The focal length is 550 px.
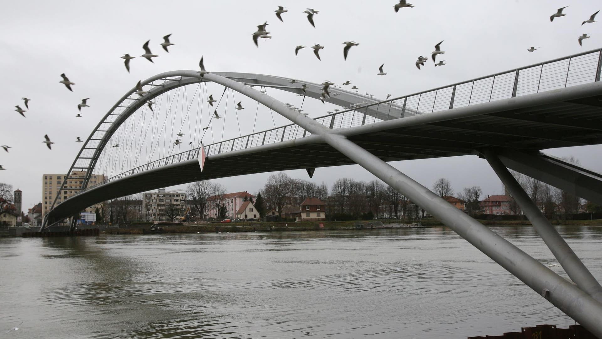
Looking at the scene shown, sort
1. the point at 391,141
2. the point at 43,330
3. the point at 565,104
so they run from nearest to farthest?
the point at 565,104, the point at 43,330, the point at 391,141

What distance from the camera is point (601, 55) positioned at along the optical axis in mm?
8906

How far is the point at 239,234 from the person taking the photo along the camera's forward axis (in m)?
68.8

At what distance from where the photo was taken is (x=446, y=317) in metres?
11.9

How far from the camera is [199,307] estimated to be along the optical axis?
14133mm

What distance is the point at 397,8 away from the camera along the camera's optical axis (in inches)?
451

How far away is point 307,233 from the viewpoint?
66.6m

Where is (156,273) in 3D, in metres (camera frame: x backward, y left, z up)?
(-23.38, 6.18, -4.44)

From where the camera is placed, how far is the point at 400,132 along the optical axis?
44.1 feet

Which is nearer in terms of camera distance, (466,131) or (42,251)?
(466,131)

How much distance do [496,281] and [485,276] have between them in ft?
5.44

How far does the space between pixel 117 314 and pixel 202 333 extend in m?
3.52

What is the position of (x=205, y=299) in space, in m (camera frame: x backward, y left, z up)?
(-15.55, 2.72, -3.70)

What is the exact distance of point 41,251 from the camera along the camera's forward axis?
4225 cm

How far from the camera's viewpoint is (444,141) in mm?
14617

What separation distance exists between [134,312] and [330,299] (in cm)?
513

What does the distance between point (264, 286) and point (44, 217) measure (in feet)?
222

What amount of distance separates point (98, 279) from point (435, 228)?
63794 mm

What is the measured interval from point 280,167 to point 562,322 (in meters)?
16.0

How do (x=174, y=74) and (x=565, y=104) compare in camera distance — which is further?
(x=174, y=74)

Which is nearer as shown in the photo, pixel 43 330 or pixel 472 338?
pixel 472 338

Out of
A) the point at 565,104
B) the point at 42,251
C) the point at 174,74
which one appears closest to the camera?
the point at 565,104

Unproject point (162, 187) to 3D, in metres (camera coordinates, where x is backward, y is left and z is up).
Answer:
(-48.91, 12.42, -1.65)
